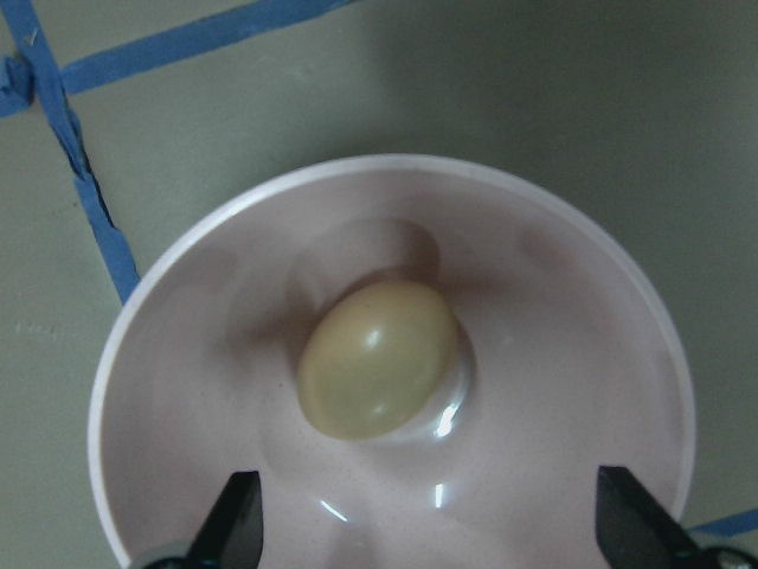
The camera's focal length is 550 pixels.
The physical width of the brown egg comes out to 56 millimetres.
The straight-line distance between the brown egg seen at column 377, row 359 and the pink bowl seen at column 177, row 309 is 58 millimetres.
